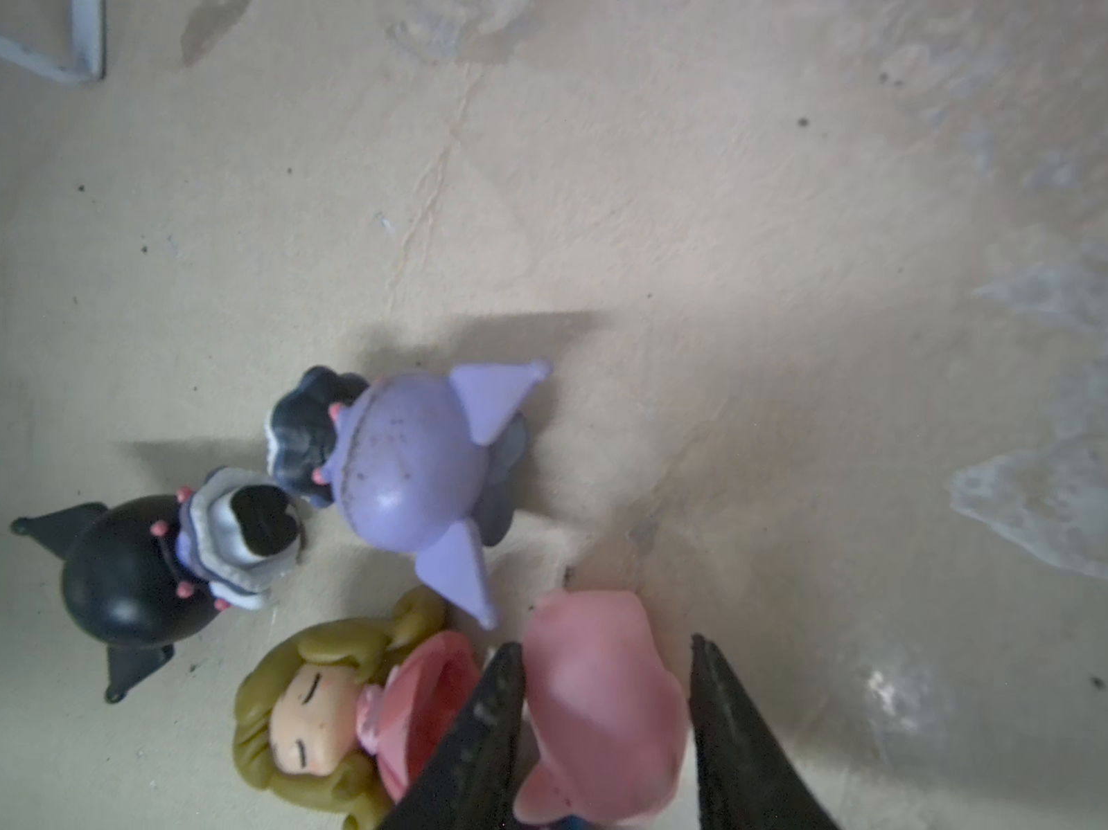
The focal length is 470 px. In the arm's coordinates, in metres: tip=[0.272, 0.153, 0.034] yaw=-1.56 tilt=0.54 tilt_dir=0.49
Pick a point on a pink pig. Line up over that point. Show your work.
Pink pig: pixel (610, 714)
Spot straight below the gripper: (604, 676)
Error right in the picture ≈ 0.003 m
Error up in the picture ≈ -0.003 m
Picture right, in the arm's axes = (cos(yaw), sin(yaw)) = (cos(-1.56), sin(-1.56)) = (0.011, -1.000)
Picture up, in the arm's axes = (-sin(yaw), cos(yaw)) = (1.000, 0.011)
Move = error right × picture right + error up × picture up = 0.003 × (0.011, -1.000) + (-0.003) × (1.000, 0.011) = (-0.003, -0.003) m
Goal = tip + move = (0.272, 0.153) + (-0.003, -0.003) = (0.269, 0.150) m
Length of the move = √((-0.003)² + (-0.003)²) = 0.004 m
Lined up before the move (within 0.02 m)? 0.004 < 0.02, so yes
